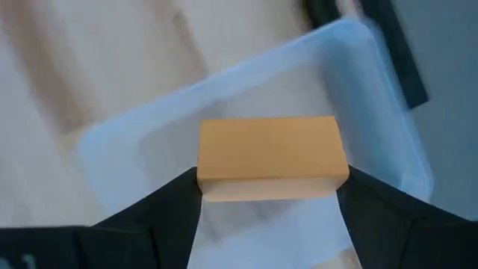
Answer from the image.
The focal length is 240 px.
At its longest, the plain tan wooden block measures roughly 63 millimeters.
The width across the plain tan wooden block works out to 38 millimeters.
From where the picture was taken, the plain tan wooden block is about 104 millimeters away.
